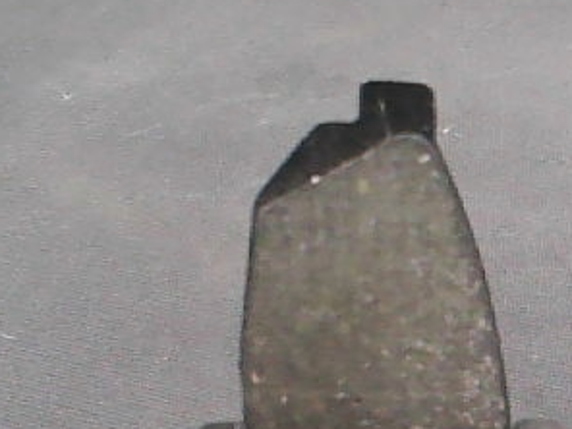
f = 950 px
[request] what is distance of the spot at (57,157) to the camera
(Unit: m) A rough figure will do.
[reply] 0.64 metres, roughly.
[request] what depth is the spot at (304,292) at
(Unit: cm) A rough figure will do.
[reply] 12 centimetres or so.
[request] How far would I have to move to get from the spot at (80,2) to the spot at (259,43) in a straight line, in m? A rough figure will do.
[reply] Just about 0.20 metres.
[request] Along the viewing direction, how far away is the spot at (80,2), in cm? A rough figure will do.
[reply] It's 84 centimetres away.
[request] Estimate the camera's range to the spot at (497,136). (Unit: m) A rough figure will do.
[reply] 0.57 metres.
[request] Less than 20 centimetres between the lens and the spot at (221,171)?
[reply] No.
